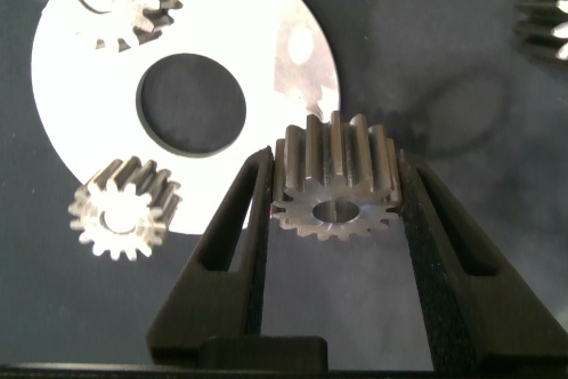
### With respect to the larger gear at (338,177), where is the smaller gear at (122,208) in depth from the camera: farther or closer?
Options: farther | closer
farther

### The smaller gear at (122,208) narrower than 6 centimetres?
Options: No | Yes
Yes

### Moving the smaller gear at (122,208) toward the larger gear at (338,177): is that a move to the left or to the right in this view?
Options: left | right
right

